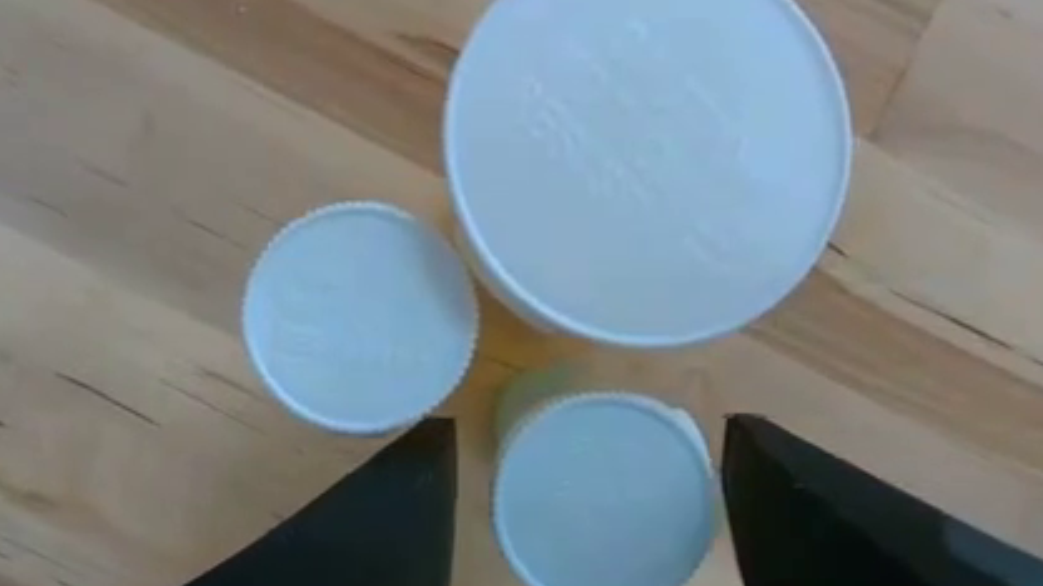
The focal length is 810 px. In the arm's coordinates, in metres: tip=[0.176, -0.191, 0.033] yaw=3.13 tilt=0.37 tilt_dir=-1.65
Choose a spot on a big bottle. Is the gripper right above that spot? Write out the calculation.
Big bottle: at (648, 141)
Spot straight below the gripper: (605, 443)
Error right in the picture ≈ 0.002 m
Error up in the picture ≈ 0.036 m
Picture right, in the arm's axes = (cos(yaw), sin(yaw)) = (cos(3.13), sin(3.13)) = (-1.000, 0.012)
Picture up, in the arm's axes = (-sin(yaw), cos(yaw)) = (-0.012, -1.000)
Move = error right × picture right + error up × picture up = 0.002 × (-1.000, 0.012) + 0.036 × (-0.012, -1.000) = (-0.002, -0.036) m
Goal = tip + move = (0.176, -0.191) + (-0.002, -0.036) = (0.174, -0.227) m
Distance to move = √((-0.002)² + (-0.036)²) = 0.036 m
Lined up (within 0.02 m)? 0.036 ≥ 0.02, so no
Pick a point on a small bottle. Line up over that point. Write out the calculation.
Small bottle: at (357, 319)
Spot straight below the gripper: (605, 443)
Error right in the picture ≈ -0.030 m
Error up in the picture ≈ 0.017 m
Picture right, in the arm's axes = (cos(yaw), sin(yaw)) = (cos(3.13), sin(3.13)) = (-1.000, 0.012)
Picture up, in the arm's axes = (-sin(yaw), cos(yaw)) = (-0.012, -1.000)
Move = error right × picture right + error up × picture up = -0.030 × (-1.000, 0.012) + 0.017 × (-0.012, -1.000) = (0.030, -0.017) m
Goal = tip + move = (0.176, -0.191) + (0.030, -0.017) = (0.206, -0.208) m
Distance to move = √(0.030² + (-0.017)²) = 0.034 m
Lined up to begin with (within 0.02 m)? 0.034 ≥ 0.02, so no
